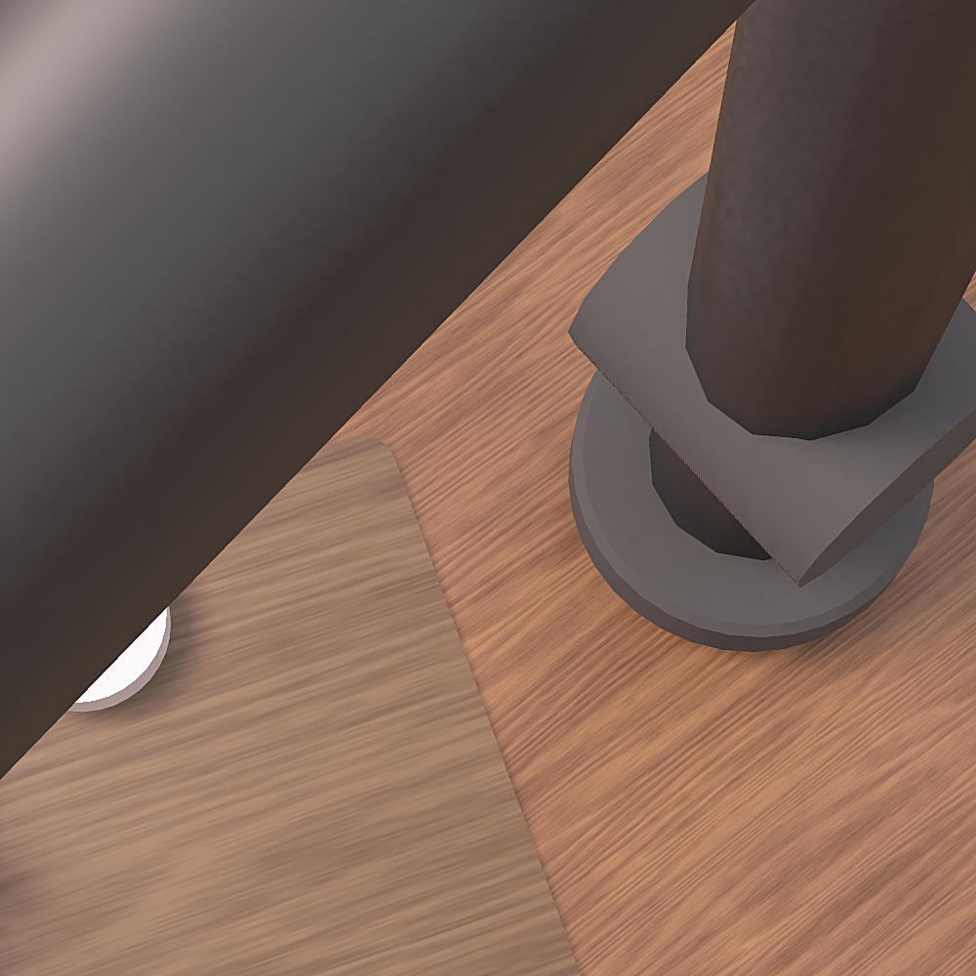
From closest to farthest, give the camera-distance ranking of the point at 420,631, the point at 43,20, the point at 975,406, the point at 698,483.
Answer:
1. the point at 43,20
2. the point at 975,406
3. the point at 698,483
4. the point at 420,631

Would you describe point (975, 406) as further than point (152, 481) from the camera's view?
Yes

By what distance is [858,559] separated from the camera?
3.445 feet

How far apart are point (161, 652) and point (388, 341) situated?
28.03 inches

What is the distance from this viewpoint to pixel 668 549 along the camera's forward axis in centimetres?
104.9

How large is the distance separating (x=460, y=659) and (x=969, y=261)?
1.257 feet

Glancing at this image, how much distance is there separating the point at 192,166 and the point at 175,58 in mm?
13

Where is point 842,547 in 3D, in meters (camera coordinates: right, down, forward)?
(0.123, 0.020, 0.935)

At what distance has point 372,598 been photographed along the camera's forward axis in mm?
1075

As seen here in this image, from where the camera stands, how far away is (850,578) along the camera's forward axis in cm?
104.8

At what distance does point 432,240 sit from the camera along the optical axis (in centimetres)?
34.8

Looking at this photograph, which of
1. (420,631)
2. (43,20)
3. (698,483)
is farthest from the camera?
(420,631)

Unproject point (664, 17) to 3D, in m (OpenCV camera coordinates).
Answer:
(0.023, -0.060, 0.345)

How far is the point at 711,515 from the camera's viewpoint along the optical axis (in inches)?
39.83

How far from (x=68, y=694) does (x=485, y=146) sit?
0.097m

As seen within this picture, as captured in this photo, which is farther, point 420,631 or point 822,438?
point 420,631

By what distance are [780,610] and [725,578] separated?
0.024 m

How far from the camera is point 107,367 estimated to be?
340mm

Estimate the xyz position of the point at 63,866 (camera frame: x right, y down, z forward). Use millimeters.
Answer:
(-164, 146, 1044)

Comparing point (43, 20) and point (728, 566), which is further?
point (728, 566)

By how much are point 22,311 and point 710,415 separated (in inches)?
22.92

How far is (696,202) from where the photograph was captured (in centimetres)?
89.7

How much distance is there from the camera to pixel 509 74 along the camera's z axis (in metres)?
0.339
